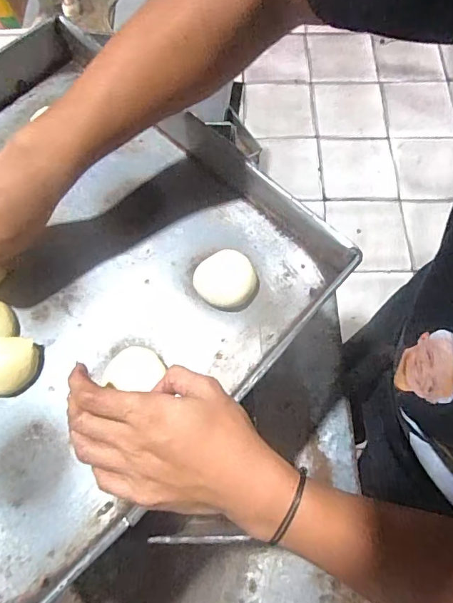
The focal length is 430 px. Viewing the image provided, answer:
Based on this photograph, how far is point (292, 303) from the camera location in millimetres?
455

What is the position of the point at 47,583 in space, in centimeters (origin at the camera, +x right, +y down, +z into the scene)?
(-15.2, 23.9, 38.3)

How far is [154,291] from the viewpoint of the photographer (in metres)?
0.46

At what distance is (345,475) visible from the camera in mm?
670

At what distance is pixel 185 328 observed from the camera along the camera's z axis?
0.45 meters

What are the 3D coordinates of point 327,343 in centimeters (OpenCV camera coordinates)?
(17.2, 7.0, 73.8)

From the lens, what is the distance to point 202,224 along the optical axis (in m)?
0.48

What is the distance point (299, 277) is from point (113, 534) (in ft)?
0.95

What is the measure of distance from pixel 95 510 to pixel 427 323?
0.34 meters

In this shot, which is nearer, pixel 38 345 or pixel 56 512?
pixel 56 512

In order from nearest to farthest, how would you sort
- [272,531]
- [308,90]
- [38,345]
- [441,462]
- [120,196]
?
[272,531], [441,462], [38,345], [120,196], [308,90]

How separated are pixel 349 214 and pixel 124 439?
1488mm

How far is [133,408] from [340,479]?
462 mm

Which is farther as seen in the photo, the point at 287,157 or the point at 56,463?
the point at 287,157

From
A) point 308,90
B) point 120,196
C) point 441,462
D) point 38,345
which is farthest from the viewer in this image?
point 308,90

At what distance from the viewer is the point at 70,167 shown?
363mm

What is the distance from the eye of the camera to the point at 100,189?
1.633 feet

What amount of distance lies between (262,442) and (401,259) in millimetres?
1431

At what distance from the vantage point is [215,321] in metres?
0.45

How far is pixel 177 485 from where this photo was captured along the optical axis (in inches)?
12.57

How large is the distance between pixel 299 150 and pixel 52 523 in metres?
1.61

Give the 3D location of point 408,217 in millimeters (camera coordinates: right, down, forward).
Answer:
(703, -329, 1657)
